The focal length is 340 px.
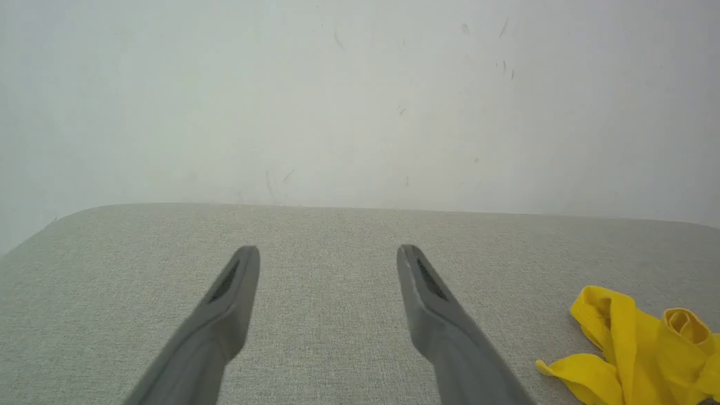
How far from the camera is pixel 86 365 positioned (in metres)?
0.228

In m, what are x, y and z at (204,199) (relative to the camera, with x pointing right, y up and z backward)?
(-0.298, 0.007, -0.644)

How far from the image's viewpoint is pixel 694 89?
2.095 feet

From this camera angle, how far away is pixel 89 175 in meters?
0.604

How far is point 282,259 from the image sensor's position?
356 mm

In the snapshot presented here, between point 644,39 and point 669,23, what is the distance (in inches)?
1.89

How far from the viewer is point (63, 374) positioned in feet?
0.722

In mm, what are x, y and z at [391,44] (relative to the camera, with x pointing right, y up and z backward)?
(50, 257, -561)

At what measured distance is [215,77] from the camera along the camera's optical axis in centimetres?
55.6

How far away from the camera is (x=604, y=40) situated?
23.20 inches

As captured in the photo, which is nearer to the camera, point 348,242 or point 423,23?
point 348,242

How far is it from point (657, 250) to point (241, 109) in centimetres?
63.9

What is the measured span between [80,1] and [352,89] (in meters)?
0.442

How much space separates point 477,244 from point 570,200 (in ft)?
1.368

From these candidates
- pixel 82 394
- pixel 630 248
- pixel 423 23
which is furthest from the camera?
pixel 423 23

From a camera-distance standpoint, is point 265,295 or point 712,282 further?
point 712,282

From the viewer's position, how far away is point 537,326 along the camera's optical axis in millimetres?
291

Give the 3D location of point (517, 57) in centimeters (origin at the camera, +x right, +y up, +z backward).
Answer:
(26.3, 24.5, -58.8)

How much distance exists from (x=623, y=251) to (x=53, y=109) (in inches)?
35.00

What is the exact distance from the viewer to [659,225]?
539 mm

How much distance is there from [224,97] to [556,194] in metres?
0.658

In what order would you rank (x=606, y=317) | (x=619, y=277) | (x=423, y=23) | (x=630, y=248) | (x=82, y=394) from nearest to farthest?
(x=82, y=394)
(x=606, y=317)
(x=619, y=277)
(x=630, y=248)
(x=423, y=23)
